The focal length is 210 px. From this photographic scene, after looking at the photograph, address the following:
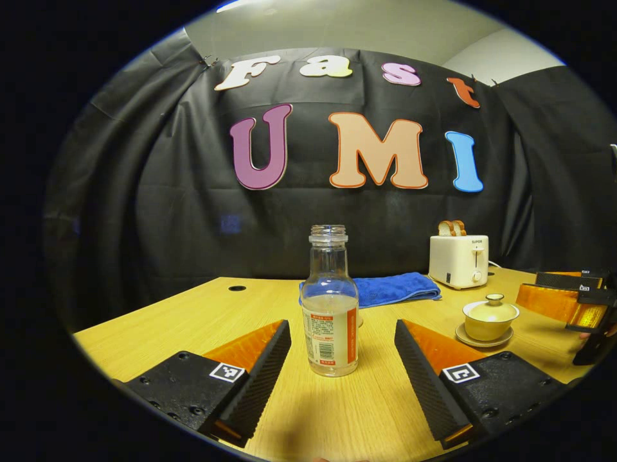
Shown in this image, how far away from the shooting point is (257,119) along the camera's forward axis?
0.659 m

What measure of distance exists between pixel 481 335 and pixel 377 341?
6.52 inches

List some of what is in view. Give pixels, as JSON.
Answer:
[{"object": "clear uncapped water bottle", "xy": [330, 308]}]

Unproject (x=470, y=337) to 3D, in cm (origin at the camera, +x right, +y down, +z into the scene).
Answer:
(22.5, 17.8, 18.8)

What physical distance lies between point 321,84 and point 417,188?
2.038 feet

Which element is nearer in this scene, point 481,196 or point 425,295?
point 425,295

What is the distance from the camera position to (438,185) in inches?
25.41

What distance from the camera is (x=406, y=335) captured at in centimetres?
10.9

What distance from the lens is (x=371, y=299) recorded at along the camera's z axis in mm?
459

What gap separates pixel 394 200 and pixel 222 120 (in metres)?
0.770

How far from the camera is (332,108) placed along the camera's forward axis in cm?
63.2

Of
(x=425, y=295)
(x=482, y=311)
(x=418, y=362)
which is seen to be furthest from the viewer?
(x=425, y=295)

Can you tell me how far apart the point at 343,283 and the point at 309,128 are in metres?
0.650

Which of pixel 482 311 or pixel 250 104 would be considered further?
pixel 250 104

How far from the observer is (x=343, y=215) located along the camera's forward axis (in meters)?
0.657

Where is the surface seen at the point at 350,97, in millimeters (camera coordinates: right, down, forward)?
(133, -583, 622)

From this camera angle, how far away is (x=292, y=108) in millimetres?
649

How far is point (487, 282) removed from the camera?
0.491 meters
